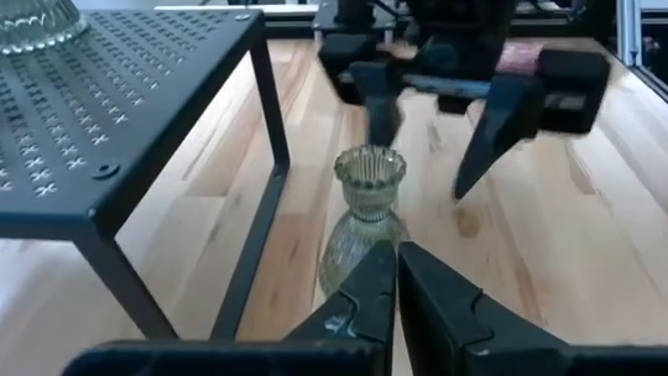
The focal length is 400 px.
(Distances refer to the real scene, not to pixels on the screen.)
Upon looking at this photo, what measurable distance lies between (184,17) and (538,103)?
24.2cm

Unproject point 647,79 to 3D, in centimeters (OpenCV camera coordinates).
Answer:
(39.0, -13.5, 47.4)

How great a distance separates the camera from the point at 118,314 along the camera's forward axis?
26.0cm

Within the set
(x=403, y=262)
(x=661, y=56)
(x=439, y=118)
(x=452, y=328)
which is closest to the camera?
(x=452, y=328)

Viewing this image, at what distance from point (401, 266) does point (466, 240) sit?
8.54 inches

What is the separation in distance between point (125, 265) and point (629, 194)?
0.363 m

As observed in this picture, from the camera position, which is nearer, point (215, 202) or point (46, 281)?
point (46, 281)

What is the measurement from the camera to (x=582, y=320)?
0.231 metres

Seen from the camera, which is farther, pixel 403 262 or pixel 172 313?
pixel 172 313

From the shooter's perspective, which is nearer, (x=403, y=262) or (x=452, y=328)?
(x=452, y=328)

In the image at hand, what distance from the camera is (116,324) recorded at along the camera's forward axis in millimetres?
254

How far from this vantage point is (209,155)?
0.397 metres

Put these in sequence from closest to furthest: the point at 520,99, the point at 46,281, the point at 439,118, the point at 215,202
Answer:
the point at 520,99, the point at 46,281, the point at 215,202, the point at 439,118

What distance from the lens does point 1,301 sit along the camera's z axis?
27.5 centimetres

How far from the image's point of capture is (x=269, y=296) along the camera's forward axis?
0.263m

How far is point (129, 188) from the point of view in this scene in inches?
5.72

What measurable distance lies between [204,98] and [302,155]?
0.631 ft

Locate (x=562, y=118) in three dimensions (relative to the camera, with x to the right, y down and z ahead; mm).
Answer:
(149, -46, 253)

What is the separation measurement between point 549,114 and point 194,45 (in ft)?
0.741

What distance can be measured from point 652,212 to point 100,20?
43.4 centimetres

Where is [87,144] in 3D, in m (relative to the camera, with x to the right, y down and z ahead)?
(-0.095, -0.017, 0.160)

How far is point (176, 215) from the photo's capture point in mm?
331

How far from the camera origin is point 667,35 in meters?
0.571
